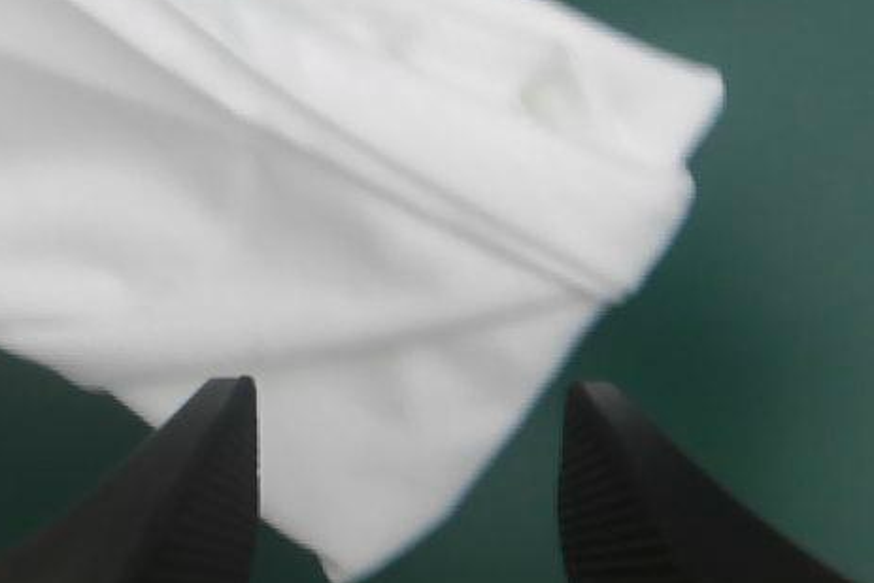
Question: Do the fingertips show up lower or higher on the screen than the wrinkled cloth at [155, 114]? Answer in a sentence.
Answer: The fingertips are lower in the image.

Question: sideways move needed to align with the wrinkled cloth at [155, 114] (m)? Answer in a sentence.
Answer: I need to move sideways to line up with the wrinkled cloth at [155, 114], and the move is 0.064 meters to the left.

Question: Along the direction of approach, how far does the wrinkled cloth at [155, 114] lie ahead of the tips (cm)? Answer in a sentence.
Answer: Looking down the gripper's axis, the fingertips are behind the wrinkled cloth at [155, 114] by 12.9 centimeters.

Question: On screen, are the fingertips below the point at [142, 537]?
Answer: No.

